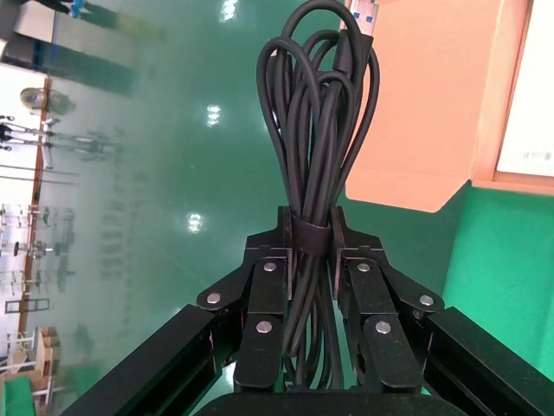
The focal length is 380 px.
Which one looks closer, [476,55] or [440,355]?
[440,355]

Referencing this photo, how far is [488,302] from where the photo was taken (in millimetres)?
416

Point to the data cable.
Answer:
(317, 113)

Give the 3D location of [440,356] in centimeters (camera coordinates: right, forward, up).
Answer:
(4.4, 9.8, -4.0)

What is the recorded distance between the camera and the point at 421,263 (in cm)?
48.0

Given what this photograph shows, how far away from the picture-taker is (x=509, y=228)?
40.5 cm

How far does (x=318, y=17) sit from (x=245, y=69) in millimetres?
220

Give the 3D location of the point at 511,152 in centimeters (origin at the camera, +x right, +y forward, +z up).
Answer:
(25.9, 40.6, 6.1)

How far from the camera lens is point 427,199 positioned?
0.460m

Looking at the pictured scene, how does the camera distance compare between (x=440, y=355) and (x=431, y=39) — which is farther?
(x=431, y=39)

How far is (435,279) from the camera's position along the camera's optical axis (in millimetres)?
464

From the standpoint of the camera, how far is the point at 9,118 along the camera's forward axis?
357.3 centimetres

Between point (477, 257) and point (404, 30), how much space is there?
1.009ft

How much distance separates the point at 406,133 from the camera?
18.90 inches

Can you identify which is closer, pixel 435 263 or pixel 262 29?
pixel 435 263

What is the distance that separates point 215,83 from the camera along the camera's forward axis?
2.970ft

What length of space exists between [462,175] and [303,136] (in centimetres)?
34.5

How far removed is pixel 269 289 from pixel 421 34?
0.478 metres
